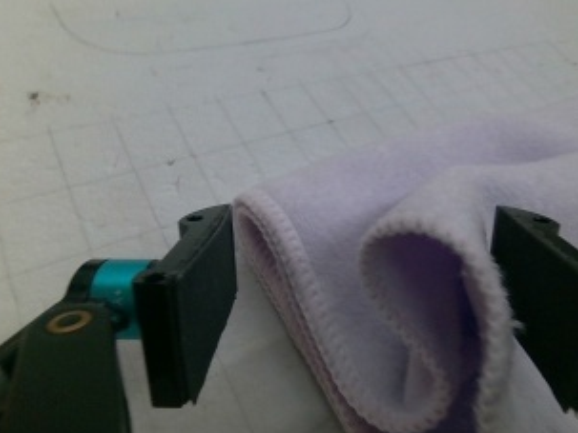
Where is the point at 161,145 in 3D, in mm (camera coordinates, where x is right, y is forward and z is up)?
(-44, 148, 25)

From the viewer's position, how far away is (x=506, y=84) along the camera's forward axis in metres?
0.222

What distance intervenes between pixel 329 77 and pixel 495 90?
0.097 metres

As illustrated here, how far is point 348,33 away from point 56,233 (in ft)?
0.549

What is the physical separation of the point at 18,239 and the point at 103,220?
22 mm

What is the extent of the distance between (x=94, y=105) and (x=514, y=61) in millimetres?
229

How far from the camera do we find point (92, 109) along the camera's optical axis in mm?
151

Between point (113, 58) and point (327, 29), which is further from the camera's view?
point (327, 29)

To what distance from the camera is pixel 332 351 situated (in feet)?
0.291

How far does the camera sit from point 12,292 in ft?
0.366

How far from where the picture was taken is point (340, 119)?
0.175m

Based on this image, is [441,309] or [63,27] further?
[63,27]

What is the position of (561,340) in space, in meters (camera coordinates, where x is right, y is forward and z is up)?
(0.048, 0.069, -0.022)

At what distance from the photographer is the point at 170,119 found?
0.156 meters

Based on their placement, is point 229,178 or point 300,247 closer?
point 300,247

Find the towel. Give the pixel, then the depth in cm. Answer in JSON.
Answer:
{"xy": [395, 300], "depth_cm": 8.7}

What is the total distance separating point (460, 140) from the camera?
0.172 metres

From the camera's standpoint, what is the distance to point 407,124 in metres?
0.183
